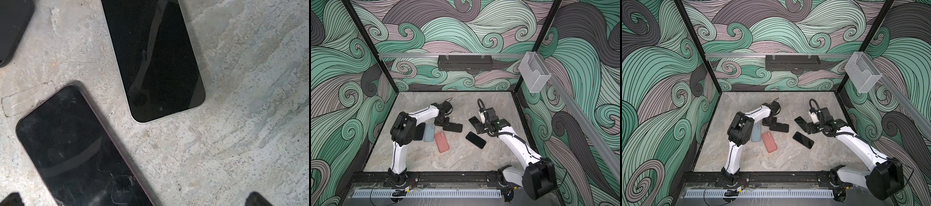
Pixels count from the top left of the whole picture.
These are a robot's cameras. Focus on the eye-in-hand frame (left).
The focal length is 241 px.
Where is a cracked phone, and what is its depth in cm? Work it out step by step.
Position in the image: (87, 177)
Opposite edges: (54, 199), (123, 156)
Span in pixels = √((123 - 54)² + (199 - 156)²) = 81 px
Real span ≈ 7.2 cm
Distance = focal length × real span / span in pixels = 241 × 7.2 / 81 = 21.4 cm
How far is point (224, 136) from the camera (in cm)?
22.2
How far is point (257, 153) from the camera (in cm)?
21.9
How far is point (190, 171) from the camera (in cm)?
22.1
